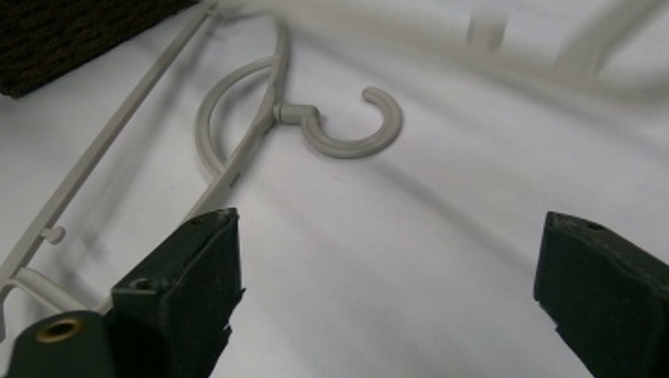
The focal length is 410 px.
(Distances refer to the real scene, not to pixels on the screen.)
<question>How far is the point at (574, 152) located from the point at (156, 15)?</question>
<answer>Roughly 37.2 centimetres</answer>
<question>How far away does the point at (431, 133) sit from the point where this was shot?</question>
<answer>Roughly 25.2 centimetres</answer>
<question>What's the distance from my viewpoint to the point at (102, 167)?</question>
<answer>Roughly 28.4 centimetres</answer>
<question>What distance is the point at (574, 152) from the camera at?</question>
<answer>Roughly 22.5 centimetres</answer>
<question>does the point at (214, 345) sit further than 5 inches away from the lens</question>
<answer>Nope</answer>
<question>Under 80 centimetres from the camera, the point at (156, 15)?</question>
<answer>Yep</answer>
